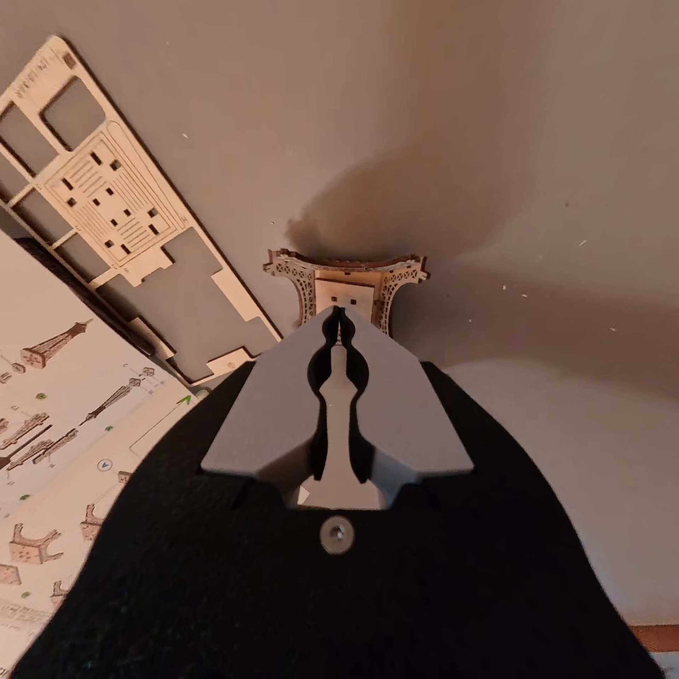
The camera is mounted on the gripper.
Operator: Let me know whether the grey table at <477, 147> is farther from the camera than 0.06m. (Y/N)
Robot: Y
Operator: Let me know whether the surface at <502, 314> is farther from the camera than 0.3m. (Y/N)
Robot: N
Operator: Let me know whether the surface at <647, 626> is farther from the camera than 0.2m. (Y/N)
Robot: Y
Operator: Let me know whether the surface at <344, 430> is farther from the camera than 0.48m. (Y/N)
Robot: N
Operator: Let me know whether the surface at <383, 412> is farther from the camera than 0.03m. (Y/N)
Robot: Y
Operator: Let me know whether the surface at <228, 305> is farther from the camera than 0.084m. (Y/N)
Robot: Y
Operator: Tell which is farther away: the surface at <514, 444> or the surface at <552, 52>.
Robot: the surface at <552, 52>
